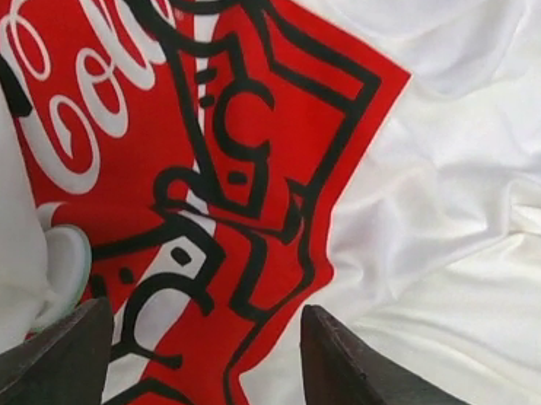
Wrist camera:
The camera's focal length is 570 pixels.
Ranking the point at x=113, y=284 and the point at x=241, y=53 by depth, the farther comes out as the point at x=241, y=53.
